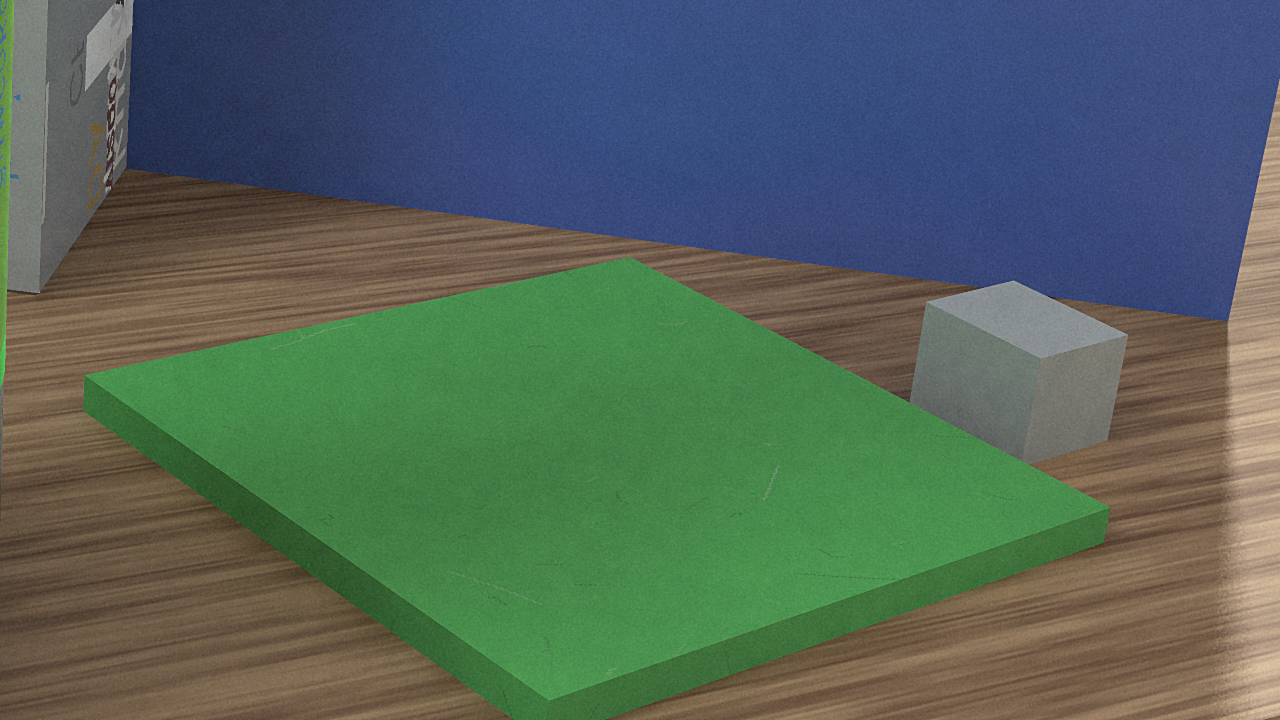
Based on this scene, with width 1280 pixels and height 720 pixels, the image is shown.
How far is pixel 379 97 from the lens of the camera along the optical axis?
486mm

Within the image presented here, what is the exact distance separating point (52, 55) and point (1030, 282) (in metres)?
0.17

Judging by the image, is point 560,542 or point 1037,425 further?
point 1037,425

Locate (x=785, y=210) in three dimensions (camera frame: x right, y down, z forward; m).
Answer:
(0.025, -0.026, 0.488)

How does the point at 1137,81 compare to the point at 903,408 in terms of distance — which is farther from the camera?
the point at 1137,81

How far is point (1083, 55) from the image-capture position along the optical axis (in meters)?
0.47

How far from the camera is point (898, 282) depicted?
488 mm

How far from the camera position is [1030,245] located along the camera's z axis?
0.49 meters

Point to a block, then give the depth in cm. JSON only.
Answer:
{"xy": [1018, 370], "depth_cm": 42.0}

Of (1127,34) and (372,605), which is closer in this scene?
(372,605)

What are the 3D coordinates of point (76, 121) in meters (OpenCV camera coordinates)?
(-0.091, -0.038, 0.450)

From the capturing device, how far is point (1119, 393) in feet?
1.49

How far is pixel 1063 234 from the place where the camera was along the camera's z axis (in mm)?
485

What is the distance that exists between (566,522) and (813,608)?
3.7 centimetres

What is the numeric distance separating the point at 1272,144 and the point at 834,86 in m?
0.15

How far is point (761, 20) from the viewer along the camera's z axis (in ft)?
1.56

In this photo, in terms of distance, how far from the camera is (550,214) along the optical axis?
1.614 ft

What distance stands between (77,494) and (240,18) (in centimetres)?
12.9
